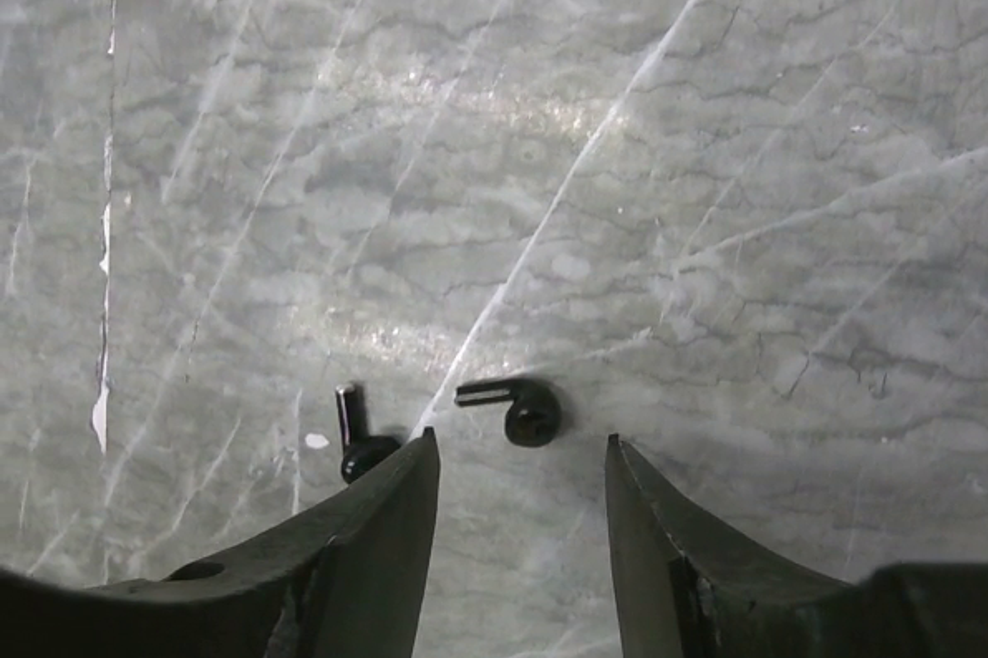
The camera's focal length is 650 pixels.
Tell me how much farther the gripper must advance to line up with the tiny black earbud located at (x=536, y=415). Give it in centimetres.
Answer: 2.1 centimeters from the fingertips.
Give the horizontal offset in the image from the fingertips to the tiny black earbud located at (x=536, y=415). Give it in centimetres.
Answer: From here, 0.3 centimeters right.
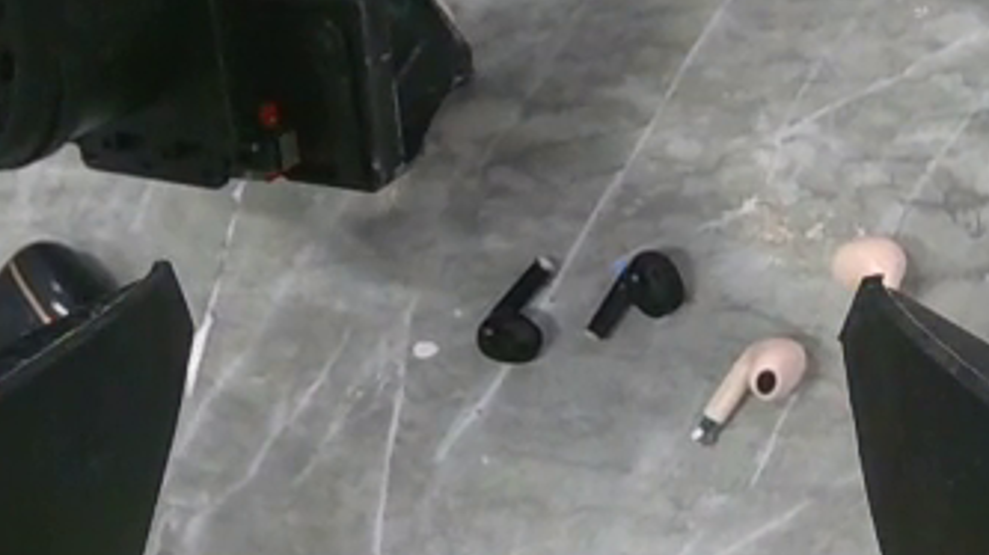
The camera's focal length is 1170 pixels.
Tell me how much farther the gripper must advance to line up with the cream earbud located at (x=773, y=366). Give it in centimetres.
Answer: 7.1 centimeters from the fingertips.
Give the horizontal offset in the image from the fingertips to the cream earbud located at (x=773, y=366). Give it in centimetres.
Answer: From here, 6.1 centimeters right.
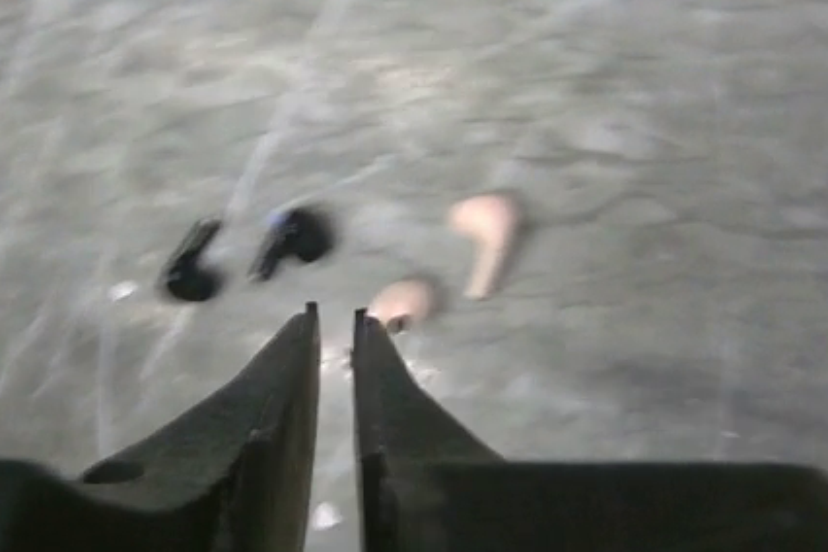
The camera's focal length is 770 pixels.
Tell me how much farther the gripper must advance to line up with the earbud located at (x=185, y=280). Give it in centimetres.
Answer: 7.2 centimeters from the fingertips.
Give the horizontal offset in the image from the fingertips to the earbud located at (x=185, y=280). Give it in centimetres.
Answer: From here, 5.5 centimeters left.
